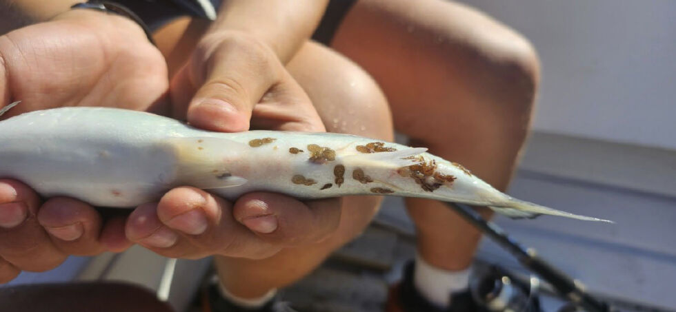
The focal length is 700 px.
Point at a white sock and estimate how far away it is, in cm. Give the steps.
Position in the image: (438, 282)
Edge pixels: (413, 274), (465, 288)
Size in pixels = √((465 - 413)² + (288 - 274)²) = 54 px
Actual size ≈ 7.5 cm
Depth = focal length · actual size / size in pixels = 700 · 7.5 / 54 = 97.2 cm
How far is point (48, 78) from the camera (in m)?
0.697
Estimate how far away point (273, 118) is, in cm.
68.3
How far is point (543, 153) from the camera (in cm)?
123.8
